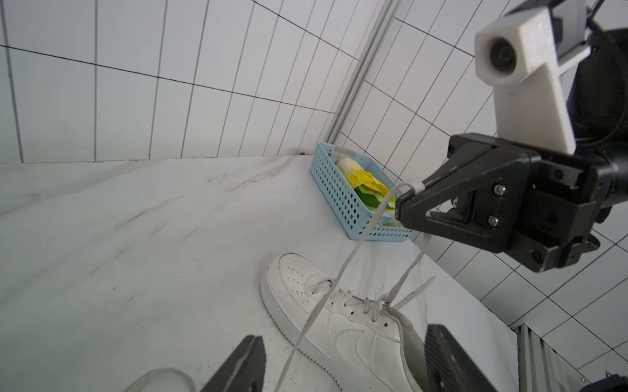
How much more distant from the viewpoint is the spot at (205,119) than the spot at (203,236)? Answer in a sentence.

The camera's distance to the spot at (205,119) is greater than its distance to the spot at (203,236) by 13.7 centimeters.

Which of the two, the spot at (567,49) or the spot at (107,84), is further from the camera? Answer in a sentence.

In this photo, of the spot at (567,49) and the spot at (107,84), the more distant one is the spot at (107,84).

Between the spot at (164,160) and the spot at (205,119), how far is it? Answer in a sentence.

The 3D distance between the spot at (205,119) and the spot at (164,160) comes to 10.9 centimeters.

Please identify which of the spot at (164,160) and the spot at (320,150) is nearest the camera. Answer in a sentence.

Between the spot at (164,160) and the spot at (320,150), the lens is nearest to the spot at (164,160).

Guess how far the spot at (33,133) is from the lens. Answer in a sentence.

Seen from the camera, the spot at (33,133) lies at a depth of 35.7 centimeters.

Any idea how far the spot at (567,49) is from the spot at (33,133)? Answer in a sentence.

Between the spot at (567,49) and the spot at (33,133), the distance is 54.4 centimeters.

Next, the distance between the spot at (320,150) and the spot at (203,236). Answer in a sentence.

The spot at (203,236) lies at a distance from the spot at (320,150) of about 36.4 centimeters.

